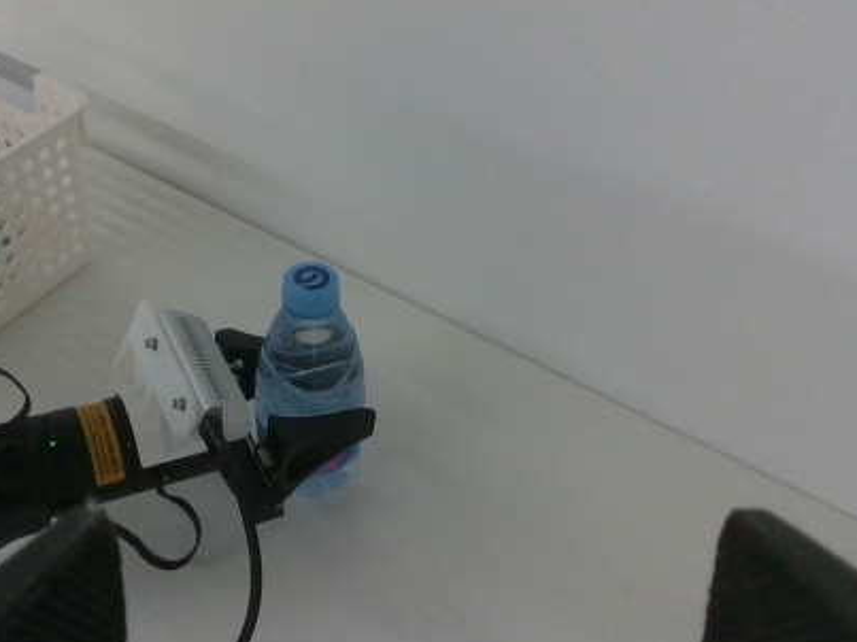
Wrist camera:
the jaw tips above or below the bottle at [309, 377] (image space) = below
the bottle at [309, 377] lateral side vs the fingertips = left
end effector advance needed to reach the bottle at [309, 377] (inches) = 15.5
